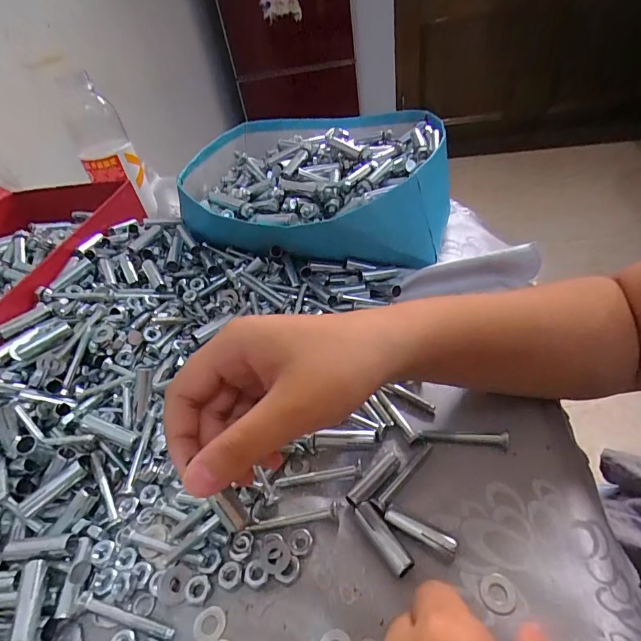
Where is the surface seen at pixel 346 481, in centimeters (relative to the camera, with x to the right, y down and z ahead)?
(1.6, 10.0, 25.2)

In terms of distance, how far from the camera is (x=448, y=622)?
140 mm

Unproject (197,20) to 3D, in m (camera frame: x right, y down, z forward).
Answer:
(-0.509, -1.236, 1.680)

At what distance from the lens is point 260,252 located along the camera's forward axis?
0.41m

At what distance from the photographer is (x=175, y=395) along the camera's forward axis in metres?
0.19

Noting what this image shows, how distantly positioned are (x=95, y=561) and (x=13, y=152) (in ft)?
2.09

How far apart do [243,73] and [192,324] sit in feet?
7.69

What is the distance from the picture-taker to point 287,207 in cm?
36.8

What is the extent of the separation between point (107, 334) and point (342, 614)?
259mm

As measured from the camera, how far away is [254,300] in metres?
0.35

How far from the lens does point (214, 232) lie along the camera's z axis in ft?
1.33

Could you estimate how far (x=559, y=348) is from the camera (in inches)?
9.66

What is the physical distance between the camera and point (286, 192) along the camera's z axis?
0.38 m

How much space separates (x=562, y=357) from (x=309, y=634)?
20.7 centimetres

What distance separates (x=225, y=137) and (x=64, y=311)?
30.0cm

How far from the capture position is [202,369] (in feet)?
0.61

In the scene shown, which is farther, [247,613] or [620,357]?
[620,357]

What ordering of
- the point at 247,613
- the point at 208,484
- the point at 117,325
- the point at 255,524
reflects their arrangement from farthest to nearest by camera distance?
the point at 117,325 > the point at 255,524 > the point at 247,613 > the point at 208,484

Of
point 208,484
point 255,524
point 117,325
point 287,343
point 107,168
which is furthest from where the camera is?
point 107,168

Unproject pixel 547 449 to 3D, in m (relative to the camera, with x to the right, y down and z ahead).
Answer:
(0.141, 0.080, 0.253)

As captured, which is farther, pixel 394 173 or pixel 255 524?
pixel 394 173

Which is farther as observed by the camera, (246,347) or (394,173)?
(394,173)

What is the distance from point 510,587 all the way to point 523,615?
0.01 meters
